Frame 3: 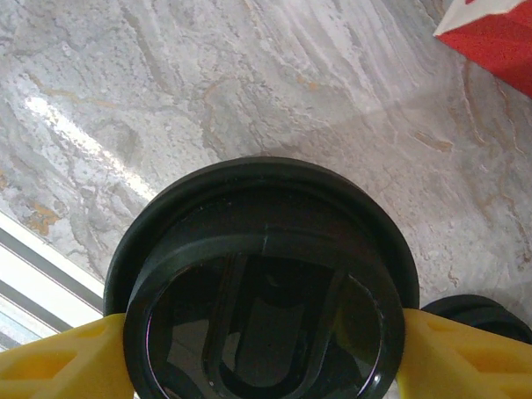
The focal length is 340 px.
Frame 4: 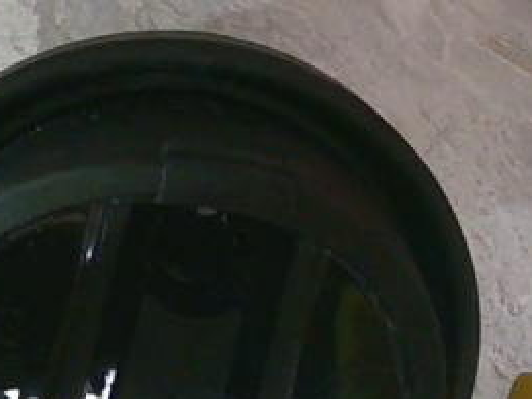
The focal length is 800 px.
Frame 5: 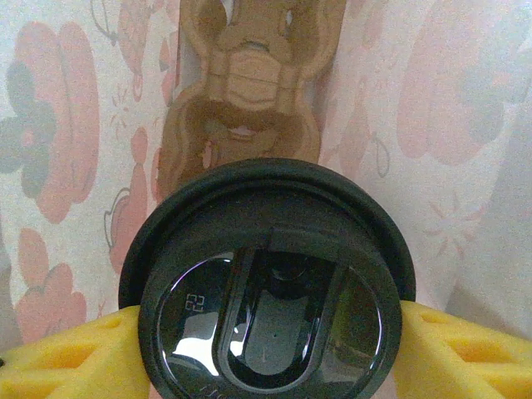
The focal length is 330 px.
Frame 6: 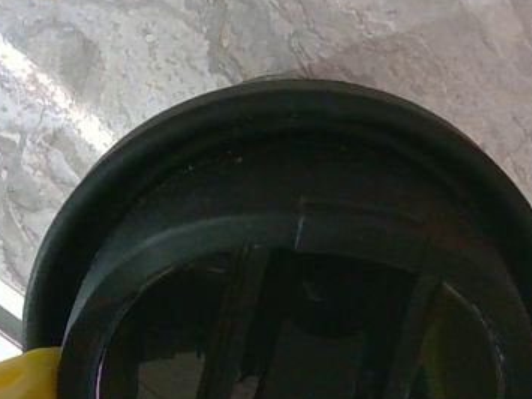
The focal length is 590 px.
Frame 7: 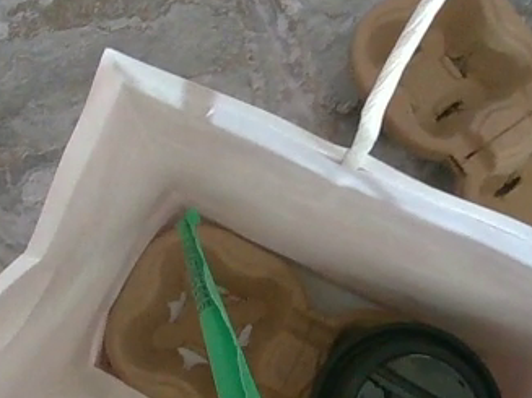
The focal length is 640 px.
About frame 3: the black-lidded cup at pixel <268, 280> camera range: 79 mm
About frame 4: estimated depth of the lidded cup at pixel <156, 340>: 95 mm
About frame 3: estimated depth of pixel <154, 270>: 75 mm
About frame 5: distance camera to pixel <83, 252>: 136 mm
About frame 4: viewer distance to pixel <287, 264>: 95 mm
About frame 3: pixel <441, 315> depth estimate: 215 mm
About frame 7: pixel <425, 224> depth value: 171 mm
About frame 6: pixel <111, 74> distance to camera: 190 mm
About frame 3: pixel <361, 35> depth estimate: 181 mm
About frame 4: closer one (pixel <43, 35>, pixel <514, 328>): pixel <43, 35>
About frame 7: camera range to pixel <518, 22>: 400 mm
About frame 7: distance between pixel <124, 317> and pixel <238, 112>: 229 mm
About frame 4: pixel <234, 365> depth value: 98 mm
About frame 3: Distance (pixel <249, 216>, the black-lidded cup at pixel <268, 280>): 15 mm
